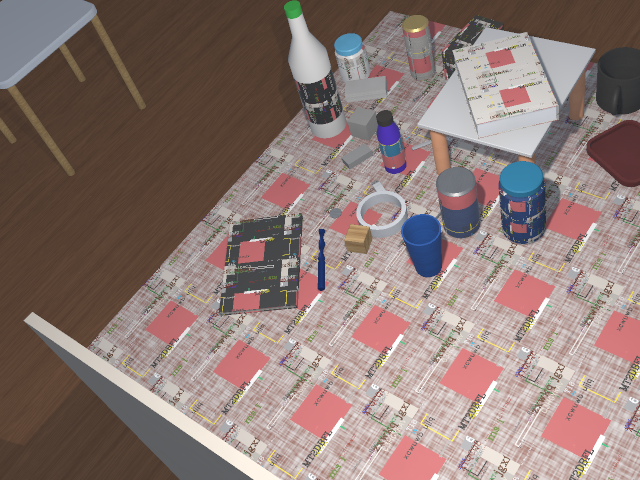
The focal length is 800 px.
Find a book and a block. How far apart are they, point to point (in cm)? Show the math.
Book: at (504, 85), depth ≈ 135.6 cm
Block: at (357, 156), depth ≈ 156.3 cm
Offset in the image plane ≈ 26.0 cm
Depth offset = 156.3 - 135.6 = 20.7 cm
Distance = √(offset in the image plane² + depth offset²) = √(26.0² + 20.7²) = 33.2 cm
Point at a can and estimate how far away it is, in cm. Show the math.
Position in the image: (458, 202)
Edges: (440, 205), (477, 199)
Size in the image = √((477 - 440)² + (205 - 199)²) = 37 px
Real size ≈ 6.3 cm
Distance from the camera = focal length · real size / size in the image = 800 · 6.3 / 37 = 136.2 cm
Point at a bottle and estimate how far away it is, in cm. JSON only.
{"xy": [390, 143], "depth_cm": 146.8}
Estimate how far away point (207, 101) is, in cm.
299.5
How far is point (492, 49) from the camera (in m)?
1.417
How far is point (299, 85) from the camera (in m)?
1.537
